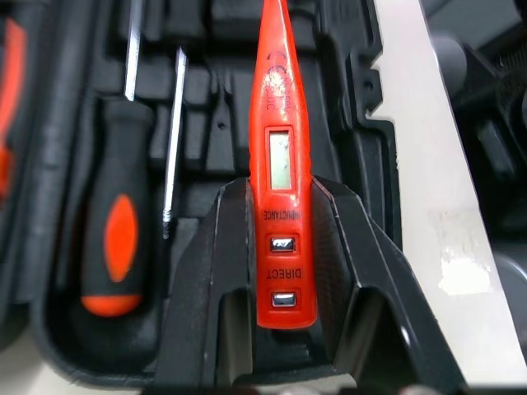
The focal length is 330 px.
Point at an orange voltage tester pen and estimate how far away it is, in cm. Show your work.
Location: (278, 123)
Edges: (250, 166), (310, 163)
Span in pixels = √((310 - 250)² + (166 - 163)²) = 60 px
Actual span ≈ 1.7 cm
Distance from the camera = focal length × actual span / span in pixels = 330 × 1.7 / 60 = 9.3 cm
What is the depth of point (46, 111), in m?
0.135
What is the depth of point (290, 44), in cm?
10.3
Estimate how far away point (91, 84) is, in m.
0.147
